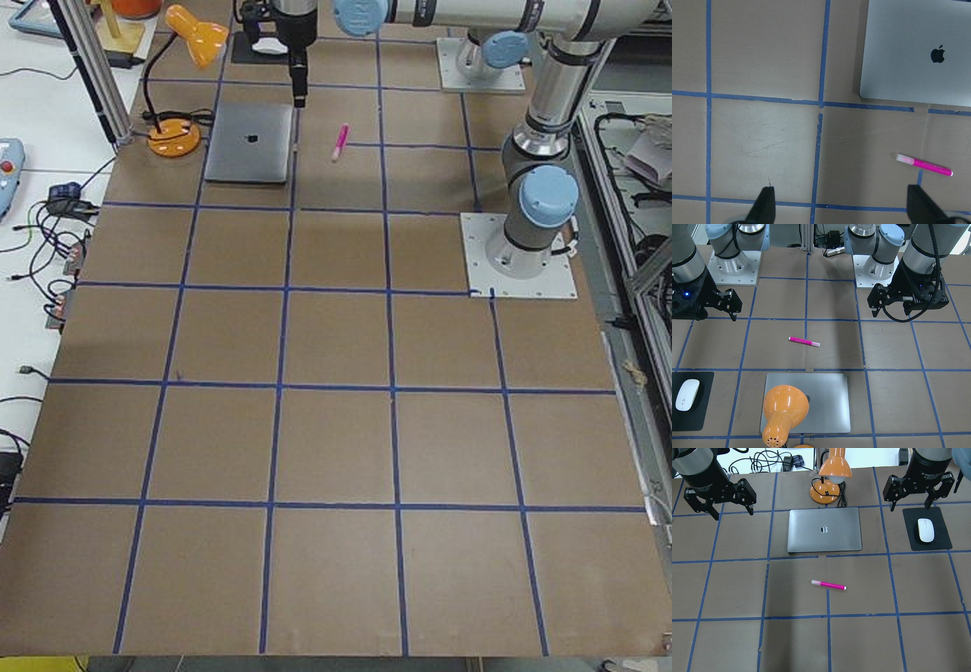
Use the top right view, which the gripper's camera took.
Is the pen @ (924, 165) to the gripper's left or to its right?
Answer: right
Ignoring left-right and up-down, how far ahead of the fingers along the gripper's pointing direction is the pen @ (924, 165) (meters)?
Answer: roughly 0.321 meters
